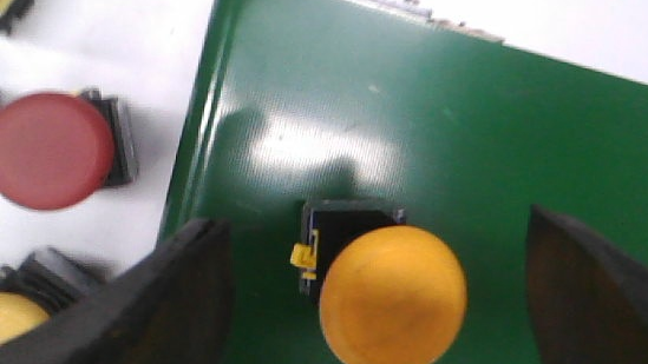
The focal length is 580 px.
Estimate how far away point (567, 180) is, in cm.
24.0
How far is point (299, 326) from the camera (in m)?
0.213
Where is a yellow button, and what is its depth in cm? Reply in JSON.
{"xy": [394, 288], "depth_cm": 14.1}
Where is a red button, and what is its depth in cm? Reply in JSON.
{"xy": [56, 138], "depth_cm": 18.9}
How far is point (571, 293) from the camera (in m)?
0.101
